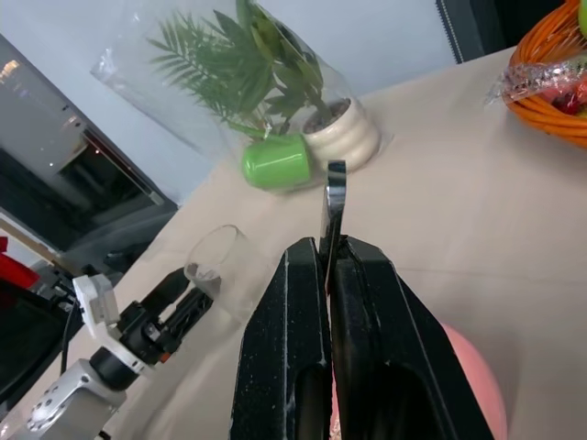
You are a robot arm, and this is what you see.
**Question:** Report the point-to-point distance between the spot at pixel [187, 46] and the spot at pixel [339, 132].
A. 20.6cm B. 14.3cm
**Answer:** A

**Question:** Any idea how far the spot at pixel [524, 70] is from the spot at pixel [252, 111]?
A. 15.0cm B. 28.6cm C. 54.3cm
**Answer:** B

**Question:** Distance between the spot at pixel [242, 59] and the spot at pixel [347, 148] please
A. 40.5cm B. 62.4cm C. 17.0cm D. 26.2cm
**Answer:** C

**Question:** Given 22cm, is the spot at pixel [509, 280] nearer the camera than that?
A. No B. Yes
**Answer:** A

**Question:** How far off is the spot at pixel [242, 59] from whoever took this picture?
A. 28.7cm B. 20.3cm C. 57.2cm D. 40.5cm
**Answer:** D

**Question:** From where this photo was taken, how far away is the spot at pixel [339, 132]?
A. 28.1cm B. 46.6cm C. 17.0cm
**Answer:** B

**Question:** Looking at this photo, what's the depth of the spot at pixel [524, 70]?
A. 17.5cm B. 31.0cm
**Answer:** B

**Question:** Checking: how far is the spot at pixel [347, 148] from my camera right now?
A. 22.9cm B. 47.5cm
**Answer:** B

